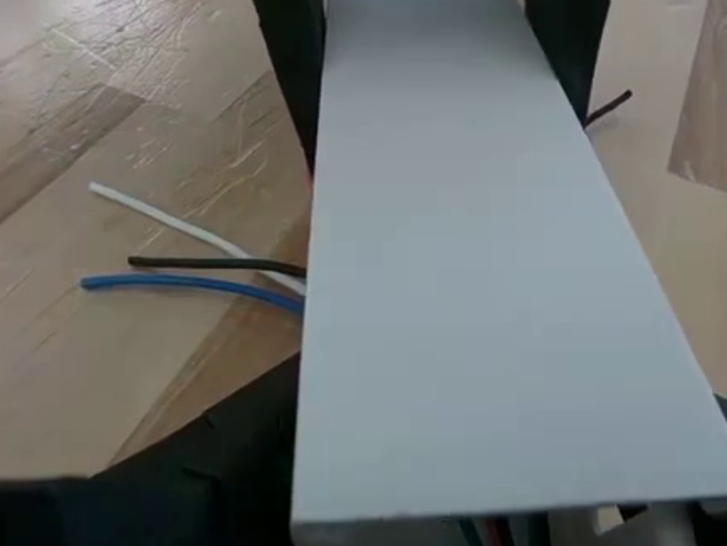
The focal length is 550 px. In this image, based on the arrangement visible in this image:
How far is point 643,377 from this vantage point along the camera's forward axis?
6.2cm

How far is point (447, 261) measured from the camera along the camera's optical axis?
75 millimetres

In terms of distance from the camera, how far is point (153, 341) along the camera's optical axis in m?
0.12

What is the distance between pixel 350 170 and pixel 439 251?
23 millimetres

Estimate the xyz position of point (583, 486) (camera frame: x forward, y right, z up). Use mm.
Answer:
(55, 23, -22)

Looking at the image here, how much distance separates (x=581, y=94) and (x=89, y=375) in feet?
0.38

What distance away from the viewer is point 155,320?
12.0cm

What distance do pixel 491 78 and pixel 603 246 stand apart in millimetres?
46

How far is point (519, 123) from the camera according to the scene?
0.09m

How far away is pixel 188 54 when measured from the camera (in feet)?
0.56

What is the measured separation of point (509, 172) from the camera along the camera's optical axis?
8.6 cm

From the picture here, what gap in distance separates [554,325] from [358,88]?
62 mm

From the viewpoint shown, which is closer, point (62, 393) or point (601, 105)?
point (62, 393)

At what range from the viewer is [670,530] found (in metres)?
0.06

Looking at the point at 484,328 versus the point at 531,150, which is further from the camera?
the point at 531,150

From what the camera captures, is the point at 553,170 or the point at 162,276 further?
the point at 162,276

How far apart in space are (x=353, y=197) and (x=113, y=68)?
0.12 metres

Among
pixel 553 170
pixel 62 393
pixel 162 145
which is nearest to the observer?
pixel 553 170

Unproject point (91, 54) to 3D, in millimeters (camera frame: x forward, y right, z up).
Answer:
(171, -81, 66)

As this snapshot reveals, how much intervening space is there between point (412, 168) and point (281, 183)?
0.196ft

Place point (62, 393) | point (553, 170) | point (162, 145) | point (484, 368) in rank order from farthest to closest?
point (162, 145) > point (62, 393) > point (553, 170) > point (484, 368)

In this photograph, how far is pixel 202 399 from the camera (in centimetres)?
11.0

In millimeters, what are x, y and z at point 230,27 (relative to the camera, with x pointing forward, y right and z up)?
(177, -42, 78)
